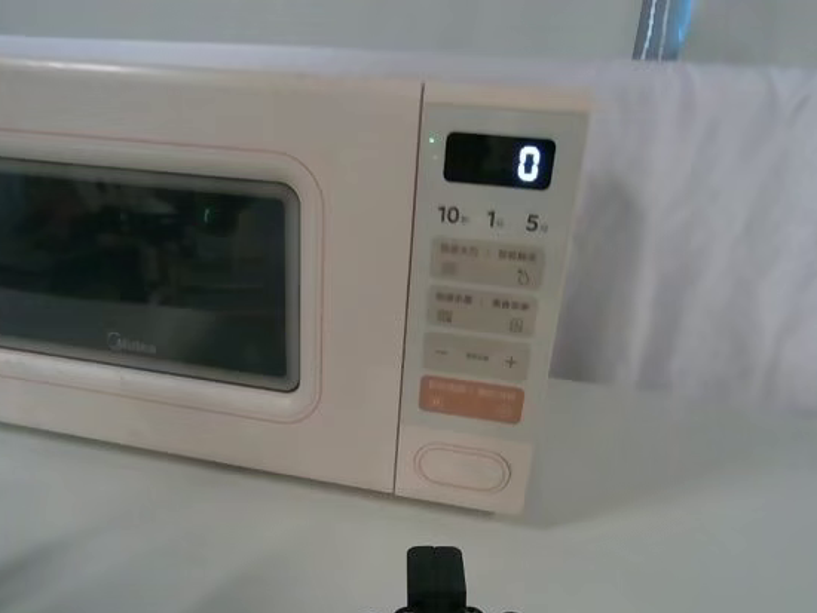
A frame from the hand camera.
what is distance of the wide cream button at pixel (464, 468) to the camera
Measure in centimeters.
35.4

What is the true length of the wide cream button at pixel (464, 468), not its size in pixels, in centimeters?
5.8

